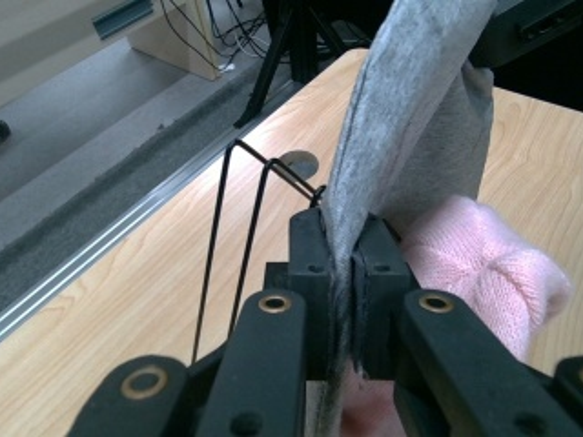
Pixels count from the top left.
(1) is the grey cloth located at (414, 117) behind point (423, 301) depth-wise
Reply YES or NO.
Solution: YES.
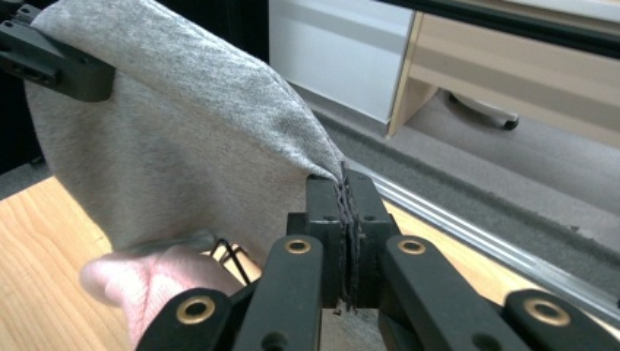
(2) is the grey cloth located at (182, 138) behind point (430, 201) depth-wise
Reply YES or NO.
Solution: NO.
